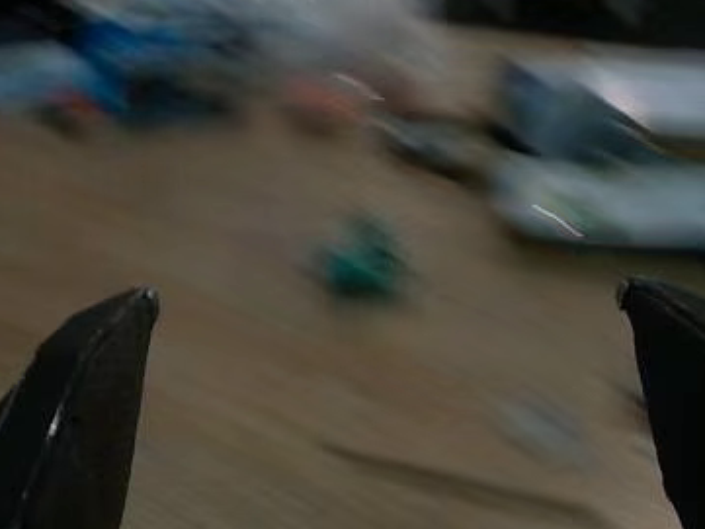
**Question:** From the camera's point of view, how much farther is the point at (360, 260) than the point at (557, 424)? Use mm.
**Answer:** About 84 mm.

**Question:** What distance separates the point at (424, 506) from the point at (557, 424)? Use mm.
**Answer:** approx 62 mm

**Question:** distance from camera to the point at (96, 358)? Use mm.
**Answer:** The point at (96, 358) sits about 87 mm away.

**Question:** Which is farther out, the point at (424, 506) or the point at (456, 403)?
**Answer:** I think the point at (456, 403).

**Question:** Which is closest to the camera between the point at (301, 514) and the point at (297, 338)?
**Answer:** the point at (301, 514)

**Question:** Determine the distance from the point at (96, 358) to the point at (301, 514). Use mm.
**Answer:** My estimate is 183 mm.

**Question:** Work out how far the point at (297, 338) is from the point at (360, 260). Use mm.
**Answer:** Roughly 58 mm.

